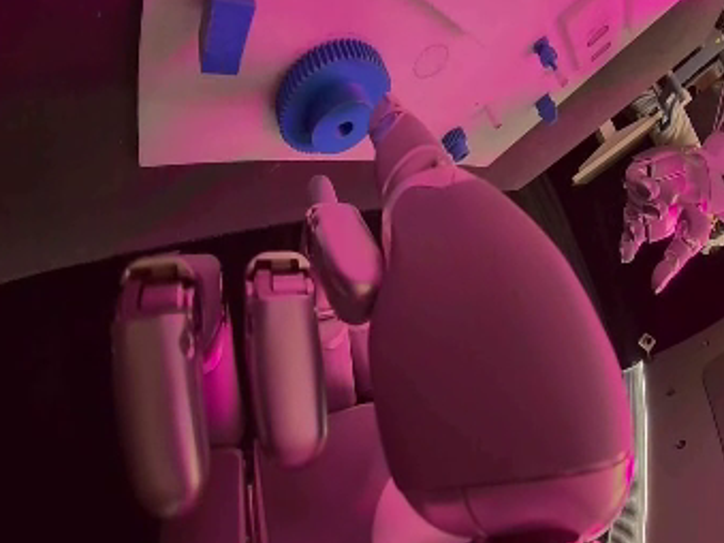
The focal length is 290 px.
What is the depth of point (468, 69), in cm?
18.2
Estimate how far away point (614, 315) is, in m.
2.177
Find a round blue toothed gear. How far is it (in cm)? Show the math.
Pixel: (334, 95)
Edges: (301, 150), (357, 42)
Span in pixels = √((357 - 301)² + (150 - 42)²) = 122 px
Real span ≈ 5.1 cm
Distance = focal length × real span / span in pixels = 290 × 5.1 / 122 = 12.1 cm
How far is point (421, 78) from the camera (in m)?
0.168
